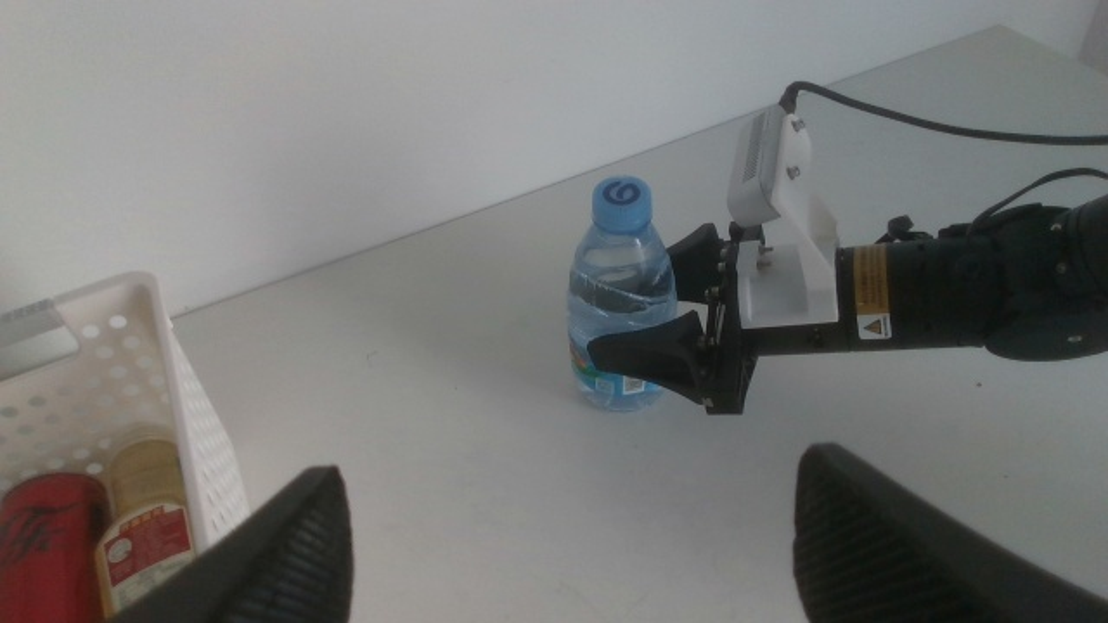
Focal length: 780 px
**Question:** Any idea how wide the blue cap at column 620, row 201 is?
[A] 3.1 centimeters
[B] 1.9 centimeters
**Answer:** [A]

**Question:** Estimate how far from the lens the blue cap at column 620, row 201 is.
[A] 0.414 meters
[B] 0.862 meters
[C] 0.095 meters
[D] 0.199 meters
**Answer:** [A]

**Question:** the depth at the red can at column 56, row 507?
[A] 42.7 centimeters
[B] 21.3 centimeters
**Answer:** [A]

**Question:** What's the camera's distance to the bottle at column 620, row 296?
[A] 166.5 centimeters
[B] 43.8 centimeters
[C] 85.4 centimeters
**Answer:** [B]

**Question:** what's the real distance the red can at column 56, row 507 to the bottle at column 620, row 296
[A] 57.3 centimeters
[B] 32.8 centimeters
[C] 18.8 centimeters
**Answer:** [B]

